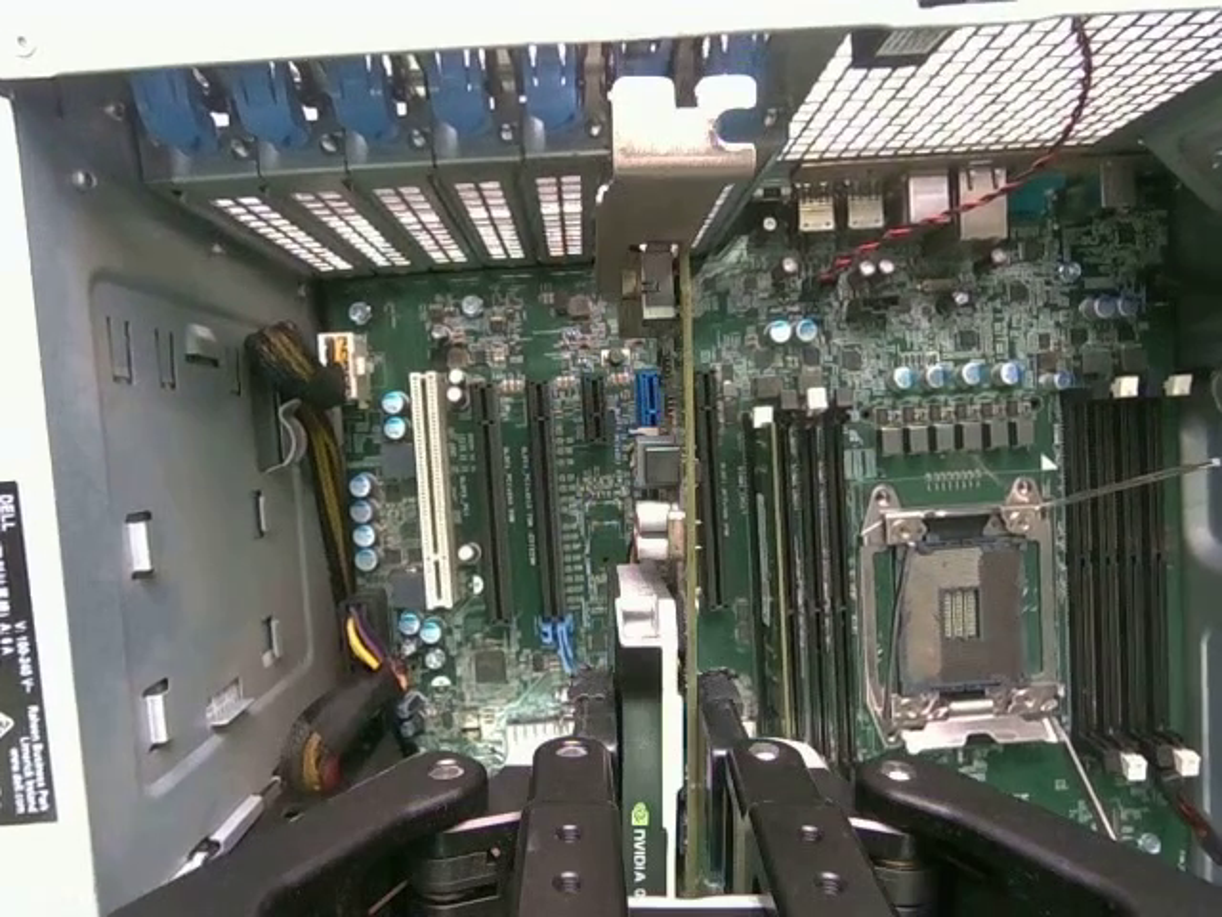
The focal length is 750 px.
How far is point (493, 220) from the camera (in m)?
0.220
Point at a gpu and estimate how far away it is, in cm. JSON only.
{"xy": [652, 669], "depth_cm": 13.5}
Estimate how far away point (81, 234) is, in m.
0.150
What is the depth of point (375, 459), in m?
0.279
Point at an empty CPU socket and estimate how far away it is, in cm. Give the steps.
Position in the image: (959, 610)
Endpoints: (951, 504), (966, 737)
Size in pixels = sqrt((966 - 951)**2 + (737 - 504)**2) = 233 px
Actual size ~ 8.8 cm
Distance = focal length * actual size / size in pixels = 750 * 8.8 / 233 = 28.3 cm
